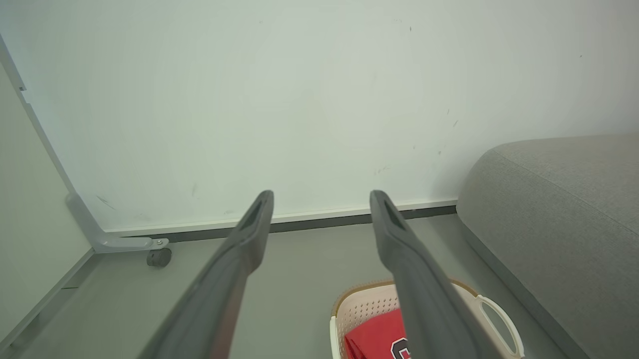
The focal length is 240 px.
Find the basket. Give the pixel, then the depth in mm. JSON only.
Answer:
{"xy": [362, 311], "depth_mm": 493}

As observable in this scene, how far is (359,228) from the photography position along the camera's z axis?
81.9cm

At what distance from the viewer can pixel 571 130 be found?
2.523 feet

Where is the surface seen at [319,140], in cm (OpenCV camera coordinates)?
(-0.7, -13.9, 67.4)

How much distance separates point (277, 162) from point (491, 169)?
560 millimetres

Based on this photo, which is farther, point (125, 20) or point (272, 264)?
point (272, 264)

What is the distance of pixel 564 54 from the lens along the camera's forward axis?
0.64m

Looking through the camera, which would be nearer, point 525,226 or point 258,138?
point 525,226

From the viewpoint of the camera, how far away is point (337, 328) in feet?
1.40

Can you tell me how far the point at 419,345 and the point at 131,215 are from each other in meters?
0.88

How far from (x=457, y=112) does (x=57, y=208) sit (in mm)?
1080

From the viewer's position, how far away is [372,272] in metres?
0.67

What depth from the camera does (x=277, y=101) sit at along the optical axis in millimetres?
609

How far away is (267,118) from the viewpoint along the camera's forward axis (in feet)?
2.05

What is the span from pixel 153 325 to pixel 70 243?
305 millimetres

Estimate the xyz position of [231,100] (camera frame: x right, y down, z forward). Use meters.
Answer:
(-0.226, -0.224, 0.591)

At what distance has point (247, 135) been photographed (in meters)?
0.64

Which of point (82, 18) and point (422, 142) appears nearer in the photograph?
point (82, 18)
